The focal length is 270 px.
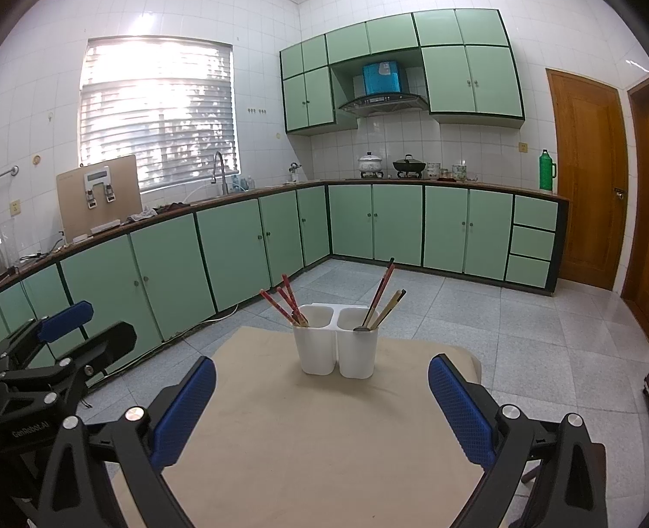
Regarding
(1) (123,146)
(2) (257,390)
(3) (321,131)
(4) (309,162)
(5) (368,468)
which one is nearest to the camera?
(5) (368,468)

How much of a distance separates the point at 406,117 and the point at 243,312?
236.4 cm

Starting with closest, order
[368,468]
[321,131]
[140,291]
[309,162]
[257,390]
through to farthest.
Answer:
[368,468], [257,390], [140,291], [321,131], [309,162]

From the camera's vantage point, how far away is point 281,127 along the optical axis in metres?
2.603

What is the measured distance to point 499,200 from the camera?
1620mm

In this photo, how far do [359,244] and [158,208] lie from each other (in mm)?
1762

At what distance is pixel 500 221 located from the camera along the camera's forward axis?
1.667 metres

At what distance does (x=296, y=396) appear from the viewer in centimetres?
43.1

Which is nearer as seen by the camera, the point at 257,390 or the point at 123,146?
the point at 257,390

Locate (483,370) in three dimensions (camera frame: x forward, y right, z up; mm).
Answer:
(1037, 770, -499)

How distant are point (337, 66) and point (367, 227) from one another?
169.0 centimetres

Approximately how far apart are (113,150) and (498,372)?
2.691 m

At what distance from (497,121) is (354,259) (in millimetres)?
1925

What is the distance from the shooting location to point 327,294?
1.972 meters

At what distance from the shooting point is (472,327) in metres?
1.380

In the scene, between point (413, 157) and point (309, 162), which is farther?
point (309, 162)

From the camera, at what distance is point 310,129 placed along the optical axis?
2.590 m

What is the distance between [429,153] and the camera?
231.1 centimetres

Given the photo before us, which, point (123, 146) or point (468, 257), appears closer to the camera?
point (123, 146)

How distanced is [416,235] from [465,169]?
70.9 cm

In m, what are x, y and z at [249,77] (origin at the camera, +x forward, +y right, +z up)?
(2.113, -0.744, 1.902)

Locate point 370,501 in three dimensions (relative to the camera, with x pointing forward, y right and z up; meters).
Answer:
(0.232, 0.060, -0.299)

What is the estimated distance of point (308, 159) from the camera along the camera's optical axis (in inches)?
120.33
